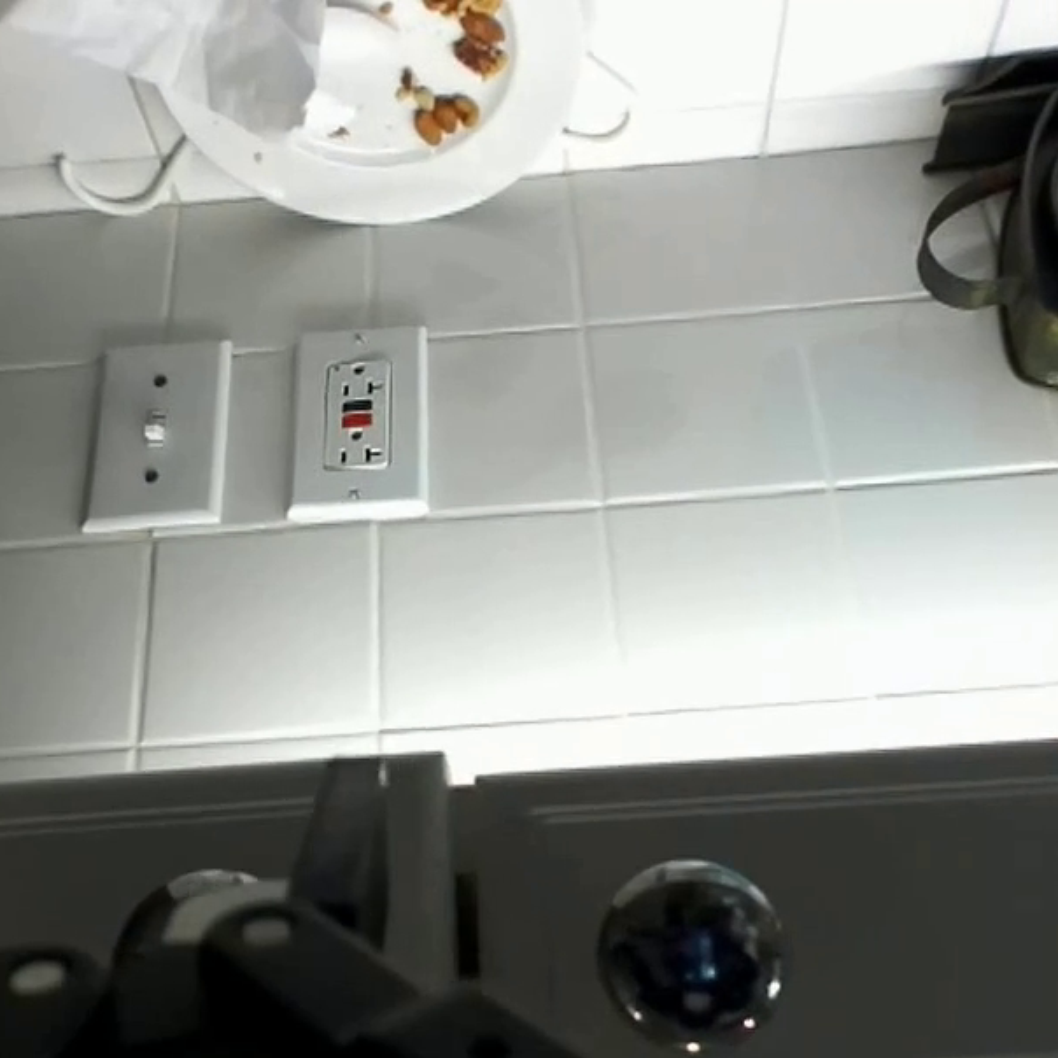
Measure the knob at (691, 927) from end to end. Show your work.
Physical size: about 3.0 cm
Edges: (691, 860), (691, 1051)
Size in the image = 1051 - 860 = 191 px
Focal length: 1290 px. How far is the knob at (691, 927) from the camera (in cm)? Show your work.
Depth = focal length * physical size / size in the image = 1290 * 3.0 / 191 = 20.3 cm
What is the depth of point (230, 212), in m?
0.711
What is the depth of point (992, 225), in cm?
65.0
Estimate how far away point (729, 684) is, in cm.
56.7
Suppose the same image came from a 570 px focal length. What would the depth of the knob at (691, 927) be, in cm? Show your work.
Depth = focal length * physical size / size in the image = 570 * 3.0 / 191 = 9.0 cm
